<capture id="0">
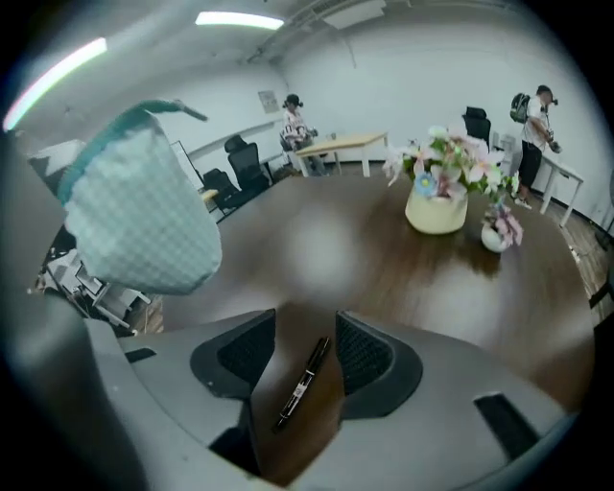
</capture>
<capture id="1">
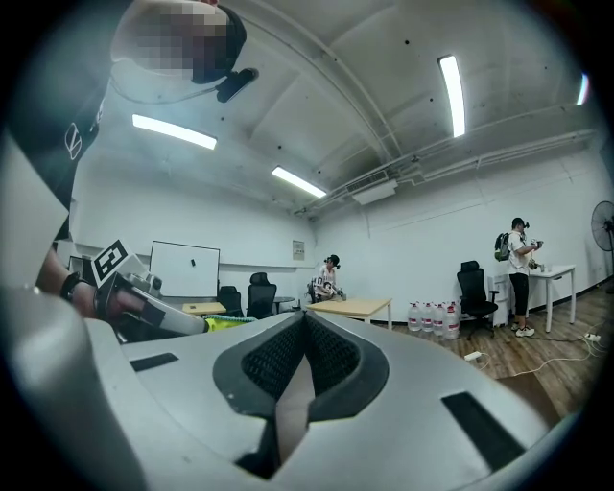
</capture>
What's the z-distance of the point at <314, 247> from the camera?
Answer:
465.7 cm
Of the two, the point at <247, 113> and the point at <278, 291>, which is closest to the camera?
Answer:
the point at <247, 113>
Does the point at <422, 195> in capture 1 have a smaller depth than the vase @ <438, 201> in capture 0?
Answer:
no
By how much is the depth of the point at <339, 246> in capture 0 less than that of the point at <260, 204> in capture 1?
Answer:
325.3 cm
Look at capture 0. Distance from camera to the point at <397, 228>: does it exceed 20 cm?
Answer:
yes
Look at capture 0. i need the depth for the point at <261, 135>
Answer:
278.5 cm
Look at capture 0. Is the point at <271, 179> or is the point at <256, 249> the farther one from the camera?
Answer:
the point at <271, 179>
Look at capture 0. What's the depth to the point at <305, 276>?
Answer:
26.2 cm
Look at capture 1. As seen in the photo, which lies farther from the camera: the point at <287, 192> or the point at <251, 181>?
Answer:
the point at <287, 192>
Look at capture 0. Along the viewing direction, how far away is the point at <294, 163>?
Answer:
338.9 cm
